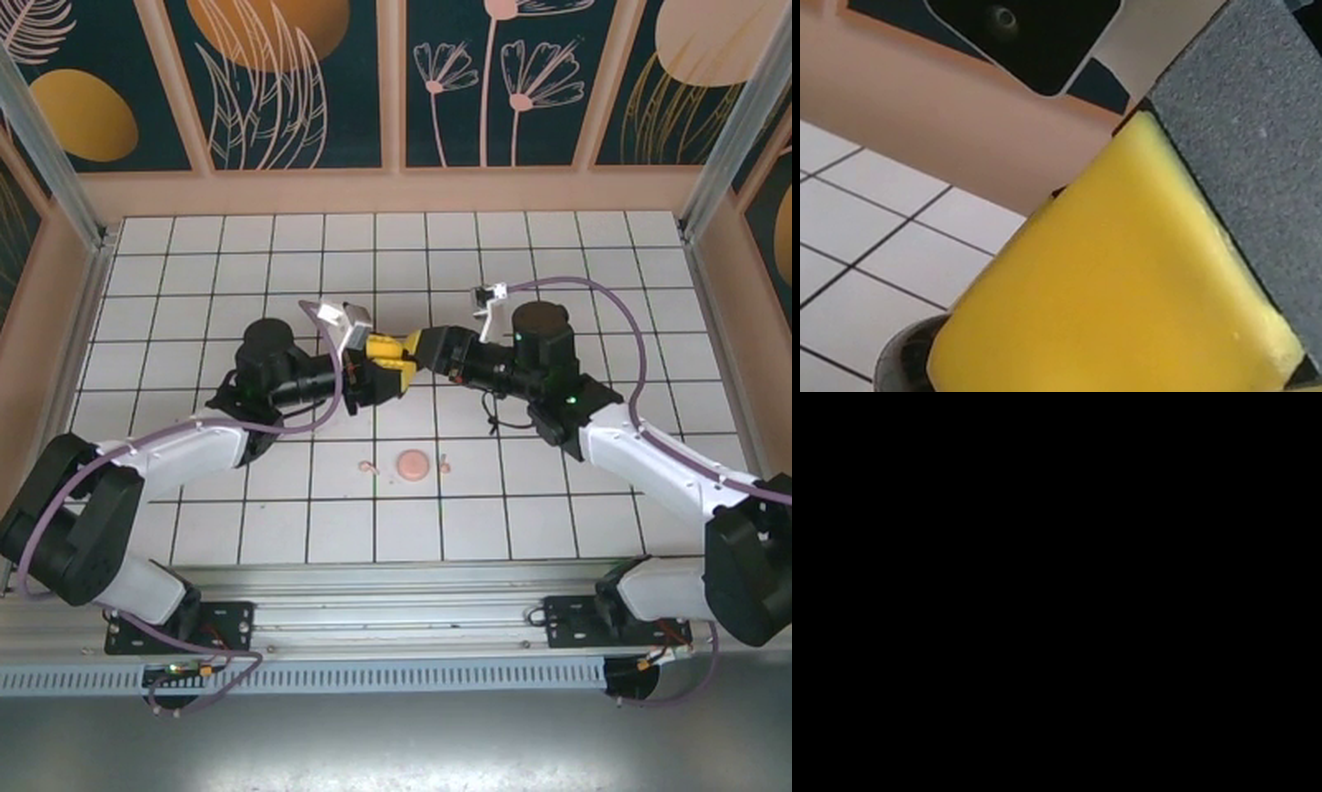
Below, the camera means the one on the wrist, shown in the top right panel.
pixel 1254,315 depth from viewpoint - 2.8 inches
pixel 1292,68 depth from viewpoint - 3.5 inches
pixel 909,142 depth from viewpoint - 29.8 inches
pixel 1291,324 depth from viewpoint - 2.9 inches
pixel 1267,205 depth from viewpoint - 3.1 inches
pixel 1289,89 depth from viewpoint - 3.5 inches
